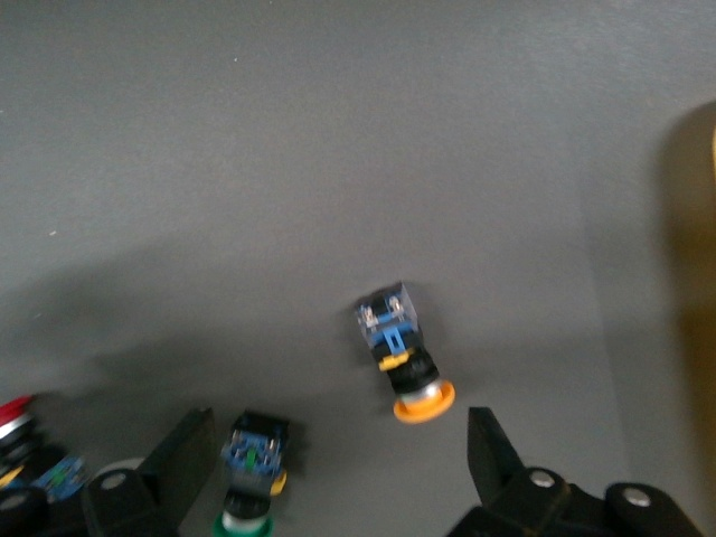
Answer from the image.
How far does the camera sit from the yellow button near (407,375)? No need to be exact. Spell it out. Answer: two hundred fifty millimetres
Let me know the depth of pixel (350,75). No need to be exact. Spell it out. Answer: two hundred fifty-seven millimetres
